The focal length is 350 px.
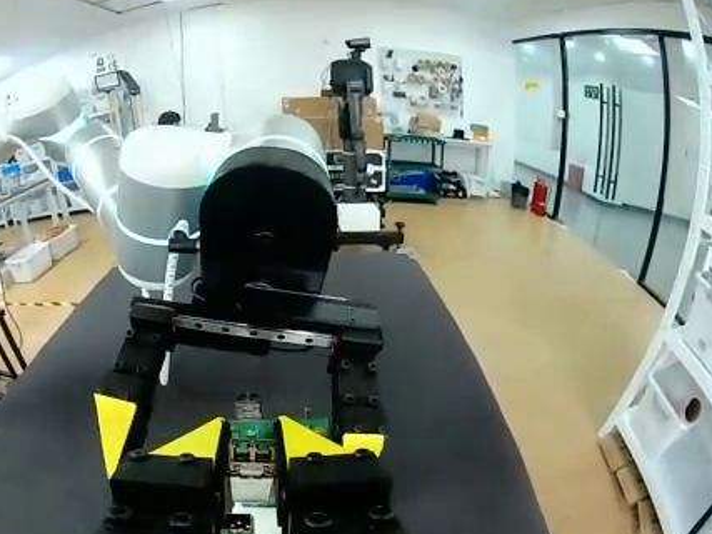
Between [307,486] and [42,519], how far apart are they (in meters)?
0.35

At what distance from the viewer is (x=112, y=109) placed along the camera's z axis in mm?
2781

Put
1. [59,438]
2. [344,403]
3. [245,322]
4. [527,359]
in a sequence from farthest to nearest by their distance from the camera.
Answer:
1. [527,359]
2. [59,438]
3. [245,322]
4. [344,403]

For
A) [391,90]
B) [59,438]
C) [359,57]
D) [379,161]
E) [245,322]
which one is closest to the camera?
[245,322]

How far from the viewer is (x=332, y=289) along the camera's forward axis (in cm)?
62.6

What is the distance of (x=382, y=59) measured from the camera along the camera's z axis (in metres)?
3.50

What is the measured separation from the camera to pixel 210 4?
278.9cm

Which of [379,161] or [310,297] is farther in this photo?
[379,161]

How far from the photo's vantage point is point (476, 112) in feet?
13.08

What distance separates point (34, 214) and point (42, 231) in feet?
3.23

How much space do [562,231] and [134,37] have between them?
16.890ft

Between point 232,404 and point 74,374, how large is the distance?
249mm

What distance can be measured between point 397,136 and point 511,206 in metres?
1.63

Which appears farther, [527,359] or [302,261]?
[527,359]

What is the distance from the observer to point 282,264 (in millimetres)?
175

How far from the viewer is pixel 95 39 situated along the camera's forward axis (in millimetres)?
2624

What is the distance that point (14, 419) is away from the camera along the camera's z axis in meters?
0.26

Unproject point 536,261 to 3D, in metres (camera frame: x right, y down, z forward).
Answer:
(1.514, -0.073, 2.655)

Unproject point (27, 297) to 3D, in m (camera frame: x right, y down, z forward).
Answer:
(-2.438, 0.193, 1.790)

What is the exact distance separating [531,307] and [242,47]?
11.690ft

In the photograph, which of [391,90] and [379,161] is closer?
[379,161]

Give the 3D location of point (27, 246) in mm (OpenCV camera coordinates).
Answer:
(-2983, -272, 2206)

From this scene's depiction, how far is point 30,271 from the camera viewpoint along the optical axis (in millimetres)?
2011
